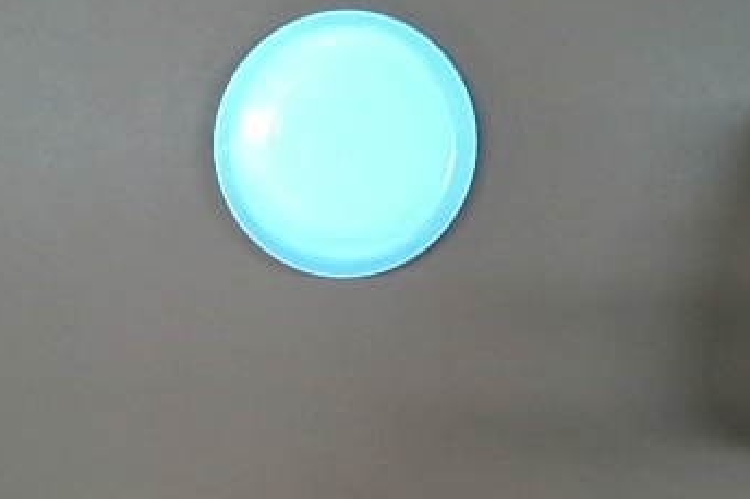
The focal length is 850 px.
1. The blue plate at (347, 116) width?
18.5 cm.
